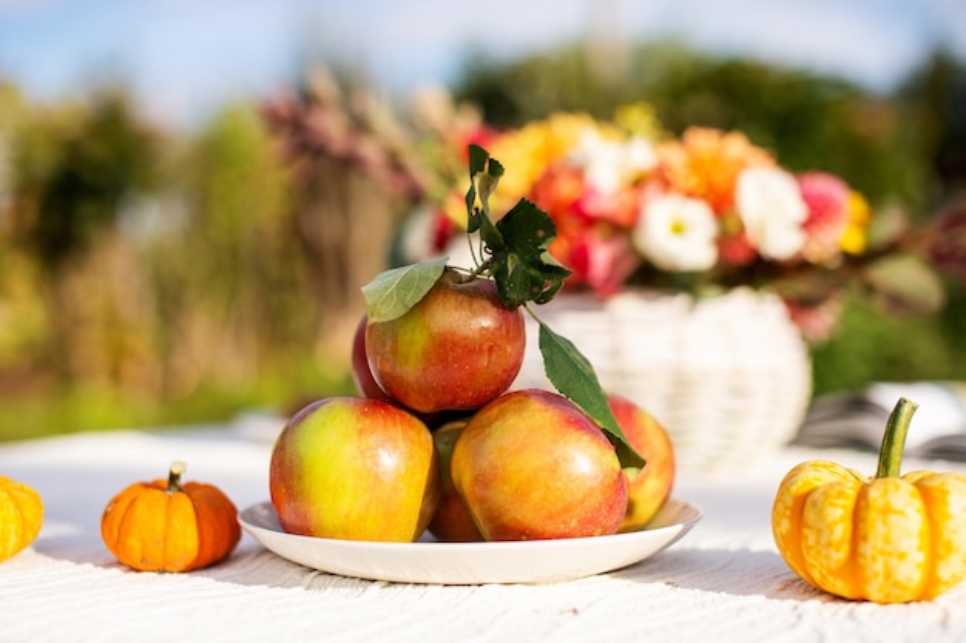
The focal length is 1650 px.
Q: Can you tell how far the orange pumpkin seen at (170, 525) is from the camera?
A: ~77.3 centimetres.
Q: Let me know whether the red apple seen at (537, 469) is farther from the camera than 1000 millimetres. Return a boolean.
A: False
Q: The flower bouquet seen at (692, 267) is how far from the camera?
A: ~111.1 centimetres.
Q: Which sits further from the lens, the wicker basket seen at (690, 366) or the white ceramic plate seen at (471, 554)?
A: The wicker basket.
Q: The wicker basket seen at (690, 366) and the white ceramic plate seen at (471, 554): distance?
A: ~42.0 centimetres.
